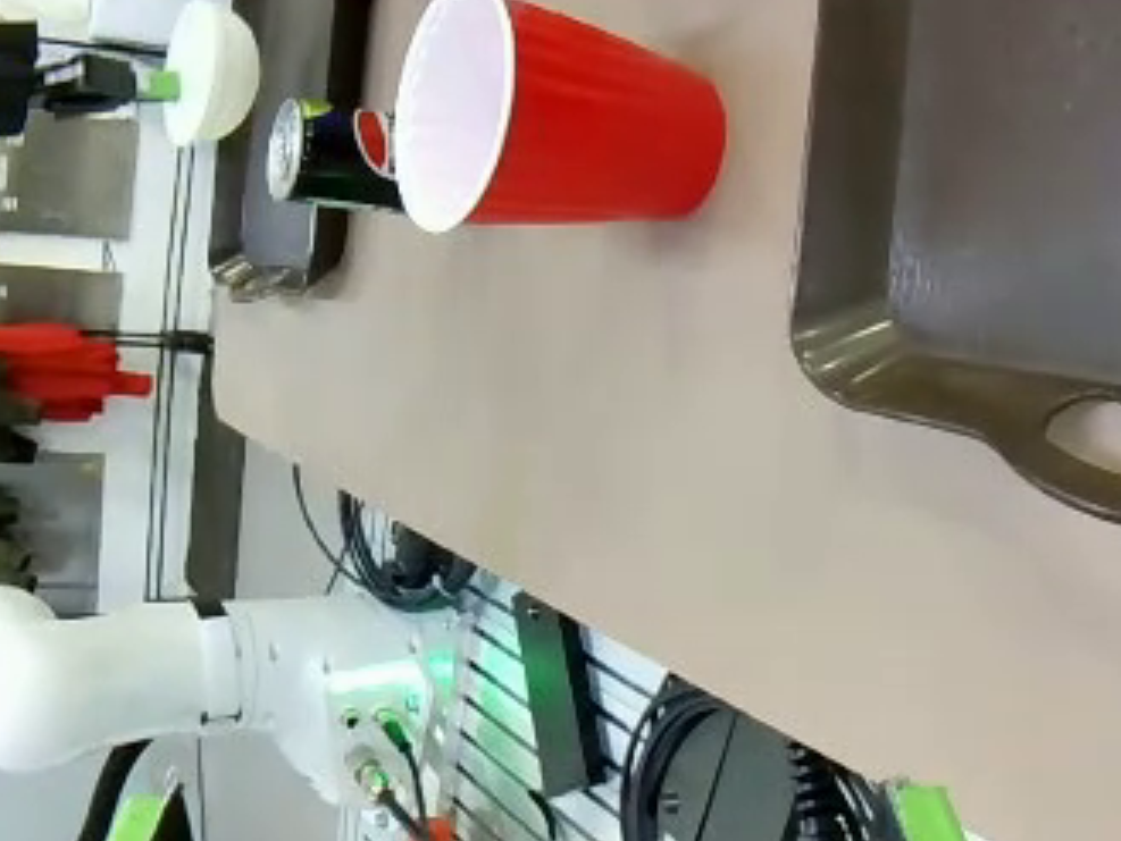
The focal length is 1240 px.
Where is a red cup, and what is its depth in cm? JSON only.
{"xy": [540, 117], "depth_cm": 41.5}
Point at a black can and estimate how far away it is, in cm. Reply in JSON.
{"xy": [328, 151], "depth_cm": 58.9}
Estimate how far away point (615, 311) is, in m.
0.539
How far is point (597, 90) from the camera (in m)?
0.429
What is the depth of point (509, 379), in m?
0.622
